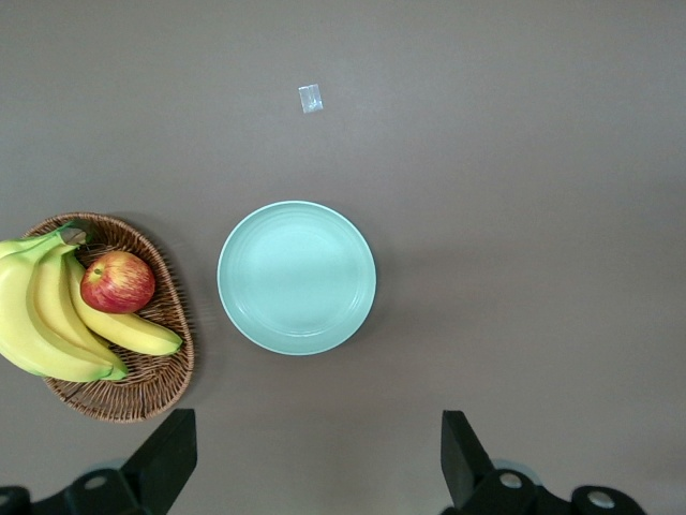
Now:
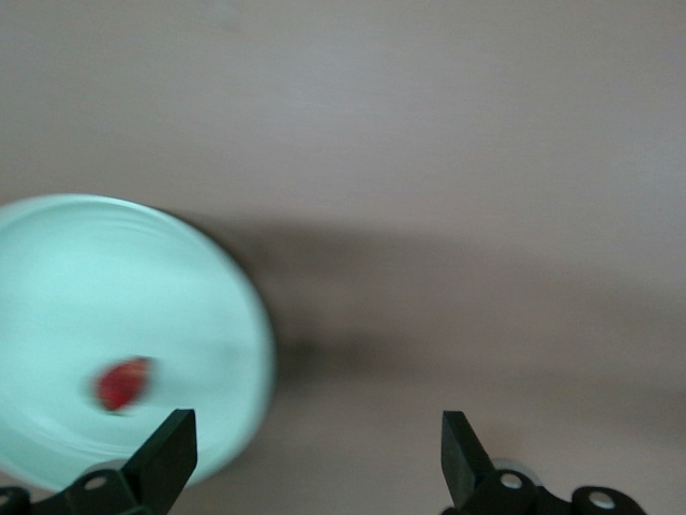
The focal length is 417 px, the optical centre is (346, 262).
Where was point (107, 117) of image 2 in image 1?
[272, 165]
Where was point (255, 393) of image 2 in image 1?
[373, 280]
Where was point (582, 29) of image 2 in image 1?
[489, 56]
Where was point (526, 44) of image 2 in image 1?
[463, 72]
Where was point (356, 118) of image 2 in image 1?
[388, 132]
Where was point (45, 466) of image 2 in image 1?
[278, 345]
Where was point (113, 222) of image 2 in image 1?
[285, 214]
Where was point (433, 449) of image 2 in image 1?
[475, 297]
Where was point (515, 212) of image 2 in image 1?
[482, 156]
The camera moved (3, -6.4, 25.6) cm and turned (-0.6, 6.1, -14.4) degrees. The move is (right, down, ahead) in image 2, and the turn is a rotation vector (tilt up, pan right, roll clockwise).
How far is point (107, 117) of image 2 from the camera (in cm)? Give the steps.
Same point in image 1: (272, 165)
Lens distortion: small
Without the rotation = (272, 165) rotated by (0.6, -6.1, 14.4) degrees = (253, 137)
Parallax in x = 253 - 107 = 146 px
Pixels from centre = 253 - 346 = -93 px
Depth = (focal length * move right - pixels from centre * move ahead) / parallax = (417 * 3 - (-93) * 25.6) / 146 = (1251 - (-2380.8)) / 146 = 3631.8 / 146 = 24.9 cm
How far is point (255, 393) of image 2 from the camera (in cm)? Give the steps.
Same point in image 1: (373, 280)
Lens distortion: small
Without the rotation = (373, 280) rotated by (0.6, -6.1, 14.4) degrees = (324, 276)
Parallax in y = 276 - 393 = -117 px
Pixels from centre = 276 - 262 = 14 px
Depth = (focal length * move down - pixels from centre * move ahead) / parallax = (417 * (-6.4) - 14 * 25.6) / (-117) = (-2668.8 - 358.4) / (-117) = -3027.2 / (-117) = 25.9 cm
